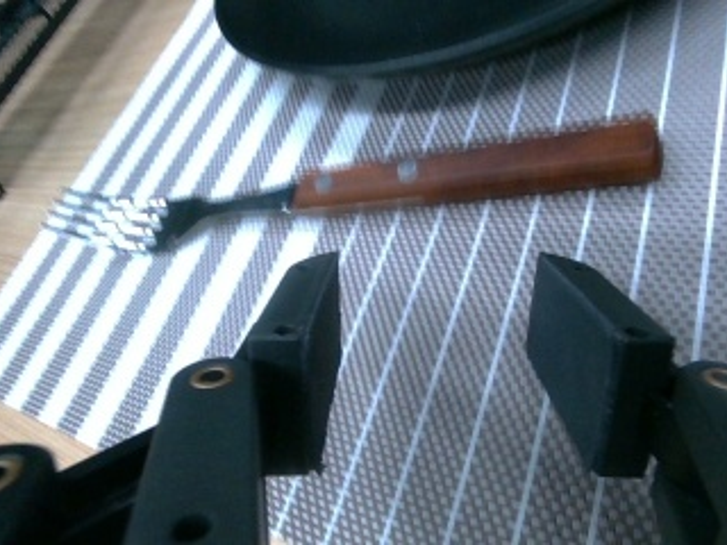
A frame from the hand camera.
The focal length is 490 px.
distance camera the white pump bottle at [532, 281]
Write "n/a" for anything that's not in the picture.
n/a
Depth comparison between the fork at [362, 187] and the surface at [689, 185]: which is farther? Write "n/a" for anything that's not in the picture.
The fork at [362, 187] is further away.
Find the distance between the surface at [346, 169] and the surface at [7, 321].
That's roughly 15.9 cm.
